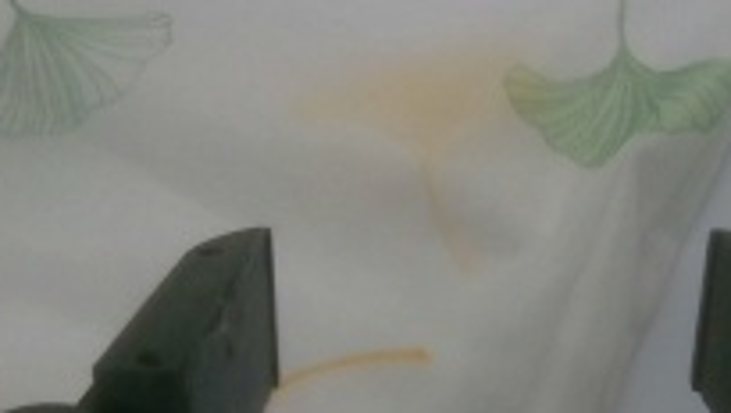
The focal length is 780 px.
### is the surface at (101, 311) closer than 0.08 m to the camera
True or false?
false

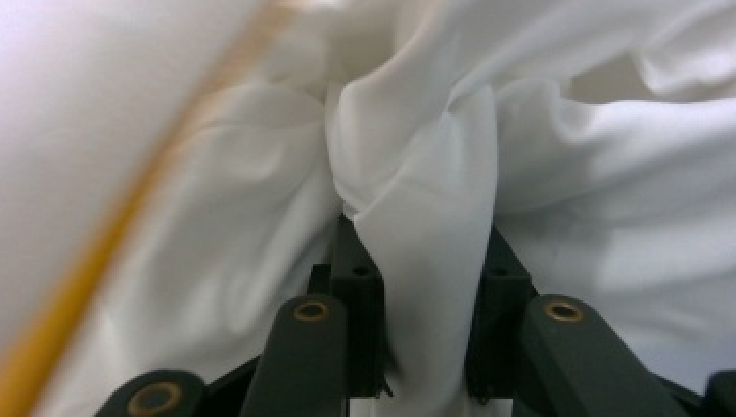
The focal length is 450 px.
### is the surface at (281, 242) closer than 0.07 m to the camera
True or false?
false

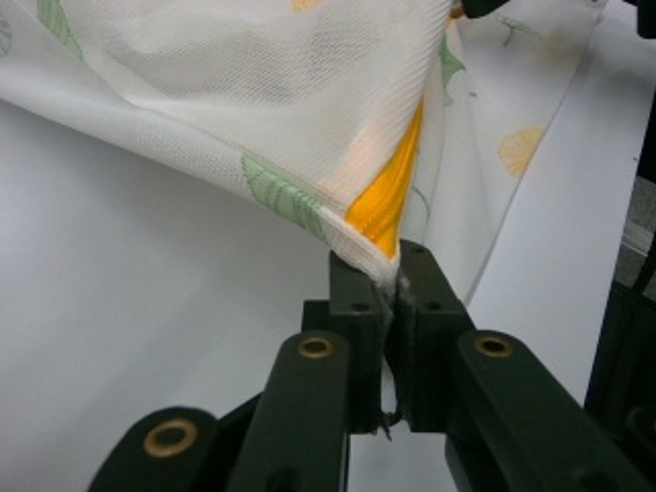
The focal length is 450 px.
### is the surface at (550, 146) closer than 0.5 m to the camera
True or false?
true

